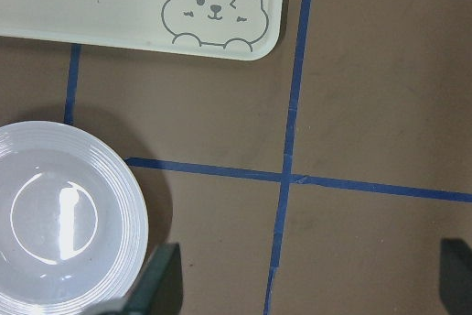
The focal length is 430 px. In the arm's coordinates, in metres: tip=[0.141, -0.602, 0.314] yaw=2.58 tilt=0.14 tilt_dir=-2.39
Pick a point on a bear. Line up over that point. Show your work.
Bear: at (214, 5)
Where the gripper would land: (278, 154)
Error right in the image ≈ -0.067 m
Error up in the image ≈ 0.166 m
Image right, in the arm's axes = (cos(yaw), sin(yaw)) = (cos(2.58), sin(2.58)) = (-0.846, 0.533)
Image up, in the arm's axes = (-sin(yaw), cos(yaw)) = (-0.533, -0.846)
Move = error right · image right + error up · image up = -0.067 · (-0.846, 0.533) + 0.166 · (-0.533, -0.846) = (-0.032, -0.176) m
New position = tip + move = (0.141, -0.602) + (-0.032, -0.176) = (0.109, -0.778) m
Length of the move = √((-0.032)² + (-0.176)²) = 0.179 m
Lined up to begin with (within 0.02 m)? 0.179 ≥ 0.02, so no
